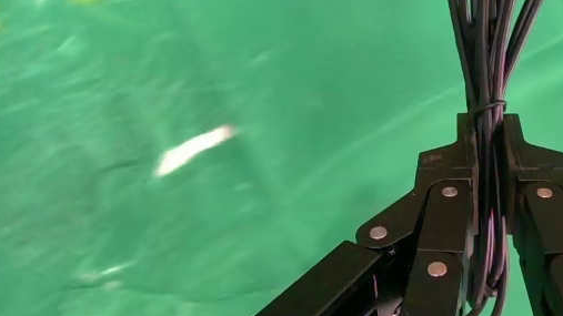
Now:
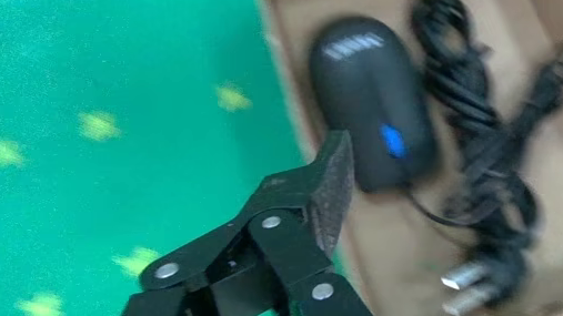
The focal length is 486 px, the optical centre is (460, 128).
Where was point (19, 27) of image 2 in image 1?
out of view
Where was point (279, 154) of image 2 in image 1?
out of view
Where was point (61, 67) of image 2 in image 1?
out of view
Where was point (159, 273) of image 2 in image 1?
on the gripper
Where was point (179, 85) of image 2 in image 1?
out of view
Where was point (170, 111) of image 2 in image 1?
out of view
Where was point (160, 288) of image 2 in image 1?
on the gripper
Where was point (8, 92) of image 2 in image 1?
out of view
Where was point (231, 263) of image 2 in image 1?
on the gripper
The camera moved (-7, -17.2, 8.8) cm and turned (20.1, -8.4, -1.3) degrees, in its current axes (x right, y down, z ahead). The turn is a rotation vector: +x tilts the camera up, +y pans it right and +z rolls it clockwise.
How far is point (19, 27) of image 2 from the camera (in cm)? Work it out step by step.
In image 1: out of view, so can't triangulate
Depth ≈ 27.3 cm
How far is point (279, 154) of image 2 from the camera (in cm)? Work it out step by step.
In image 1: out of view, so can't triangulate
Depth ≈ 28.9 cm
